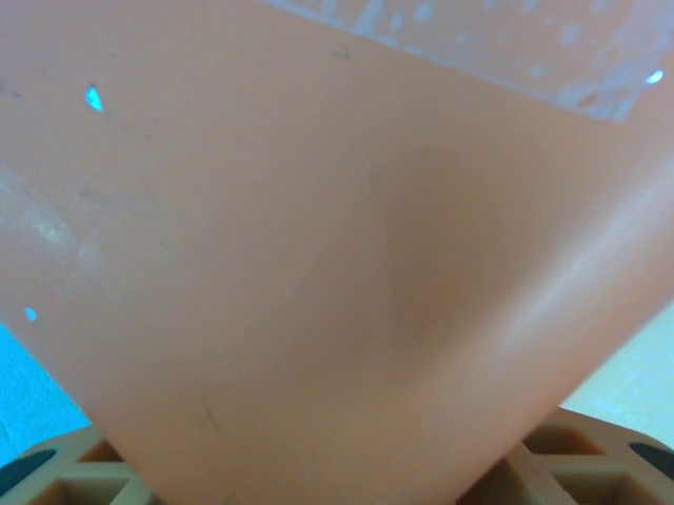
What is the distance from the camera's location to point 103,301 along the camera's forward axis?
0.164 ft

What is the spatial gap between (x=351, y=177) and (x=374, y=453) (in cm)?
3.4

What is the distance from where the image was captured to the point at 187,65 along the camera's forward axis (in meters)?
0.045

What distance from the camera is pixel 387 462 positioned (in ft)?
0.166

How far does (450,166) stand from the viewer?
1.67 inches

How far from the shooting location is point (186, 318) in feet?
0.157

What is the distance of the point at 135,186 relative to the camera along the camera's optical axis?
0.047m

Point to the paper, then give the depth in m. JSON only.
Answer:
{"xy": [337, 253], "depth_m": 0.045}

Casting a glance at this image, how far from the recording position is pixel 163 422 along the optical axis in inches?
2.02

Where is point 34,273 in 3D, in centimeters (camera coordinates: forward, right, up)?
(5.2, -3.8, -0.3)

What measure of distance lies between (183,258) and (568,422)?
0.068 m

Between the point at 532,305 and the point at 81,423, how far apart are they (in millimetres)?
159

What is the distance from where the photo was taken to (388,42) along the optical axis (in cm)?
4.2

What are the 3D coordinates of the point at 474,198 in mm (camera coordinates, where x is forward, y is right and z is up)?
(43, 15, 5)

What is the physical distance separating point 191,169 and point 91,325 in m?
0.024
